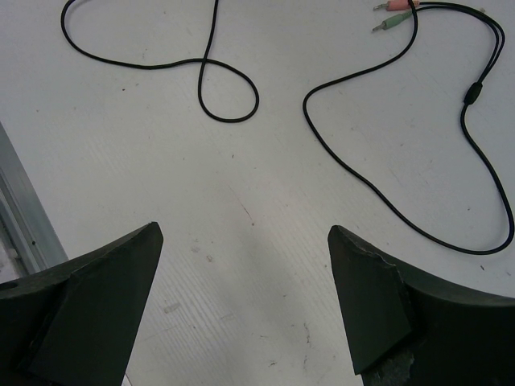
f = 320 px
[INFO] range to the plugs at 393,21 from gripper tips: 30 cm
